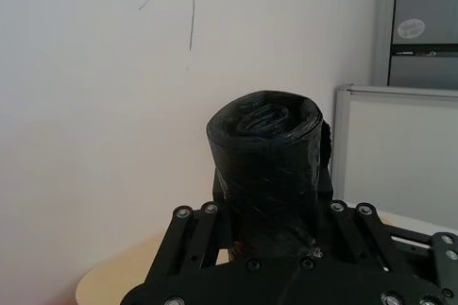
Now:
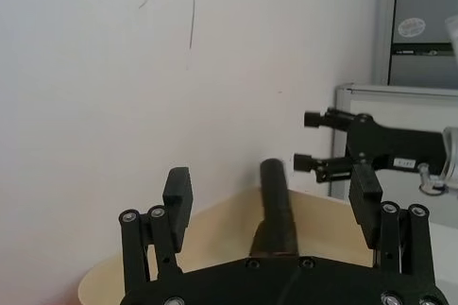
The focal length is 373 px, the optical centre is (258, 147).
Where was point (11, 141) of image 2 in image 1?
[11, 142]
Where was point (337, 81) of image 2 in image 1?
[337, 82]
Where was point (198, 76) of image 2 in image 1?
[198, 77]
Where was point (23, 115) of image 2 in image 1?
[22, 117]
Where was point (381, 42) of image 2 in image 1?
[380, 43]
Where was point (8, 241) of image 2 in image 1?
[8, 242]
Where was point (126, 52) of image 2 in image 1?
[125, 54]
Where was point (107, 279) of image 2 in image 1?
[106, 280]
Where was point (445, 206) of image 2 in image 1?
[444, 207]
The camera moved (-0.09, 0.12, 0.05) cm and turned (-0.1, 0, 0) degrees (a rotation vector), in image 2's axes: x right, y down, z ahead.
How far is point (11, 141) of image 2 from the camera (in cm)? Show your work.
In image 1: (11, 142)
Lens distortion: small
With the camera's turn undone = (11, 142) rotated by (0.1, 0, 0) degrees = (11, 141)
Parallax in x = 11 - 11 = 0 px, too small to triangulate
Depth by eye: about 30.8 cm
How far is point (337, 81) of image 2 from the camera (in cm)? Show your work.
In image 1: (337, 82)
Lens distortion: small
With the camera's turn undone = (337, 82) rotated by (0.1, 0, 0) degrees = (337, 81)
Parallax in x = 337 - 337 = 0 px, too small to triangulate
Depth by eye: about 95.5 cm
